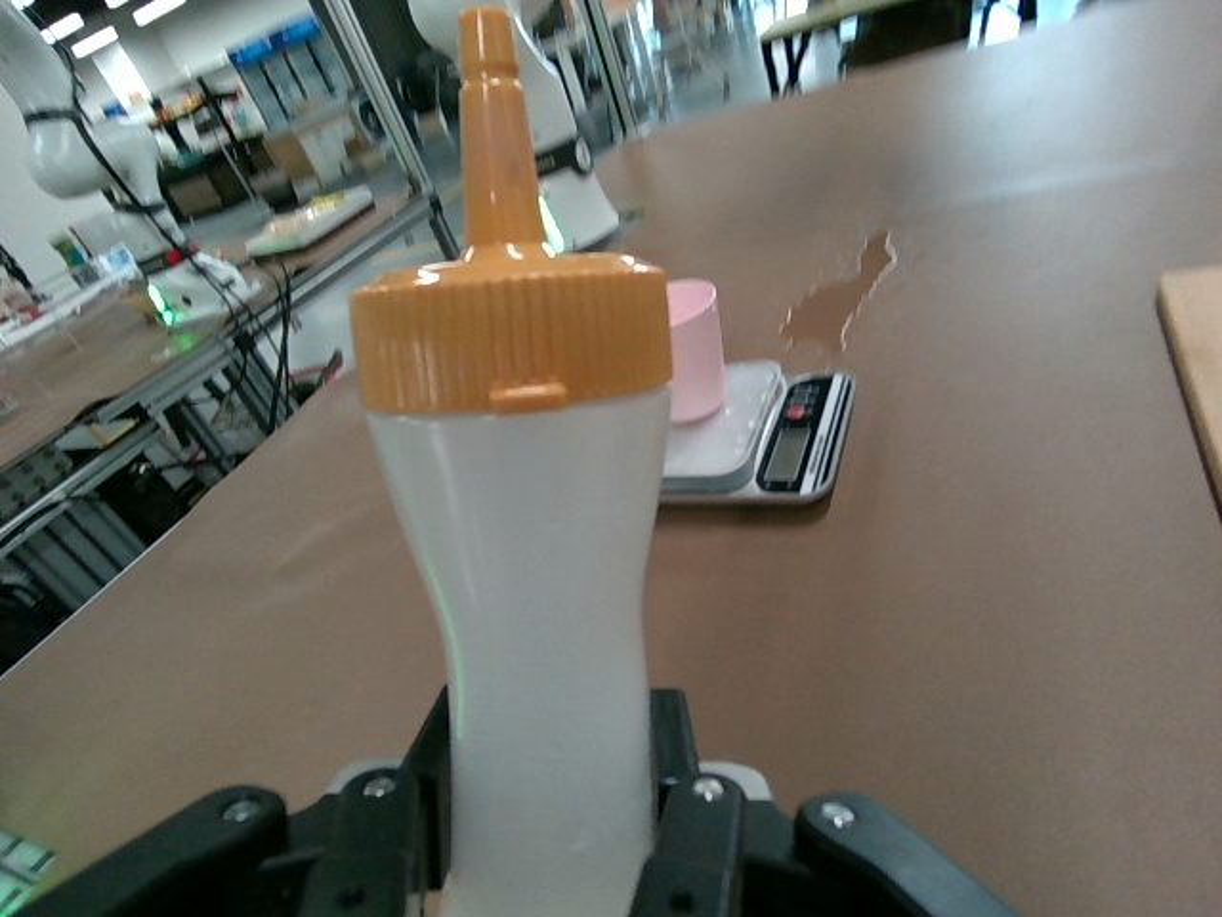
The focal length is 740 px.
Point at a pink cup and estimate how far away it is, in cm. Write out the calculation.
Pixel: (697, 383)
Endpoints: (694, 279), (698, 418)
Size in pixels = √((698 - 694)² + (418 - 279)²) = 139 px
Real size ≈ 10.0 cm
Depth = focal length × real size / size in pixels = 740 × 10.0 / 139 = 53.2 cm
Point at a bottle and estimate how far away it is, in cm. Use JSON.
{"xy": [516, 362], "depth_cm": 9.6}
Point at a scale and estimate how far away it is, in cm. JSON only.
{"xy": [770, 447], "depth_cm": 51.6}
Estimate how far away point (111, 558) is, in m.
1.356
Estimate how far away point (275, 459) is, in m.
0.823
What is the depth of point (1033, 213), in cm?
72.3
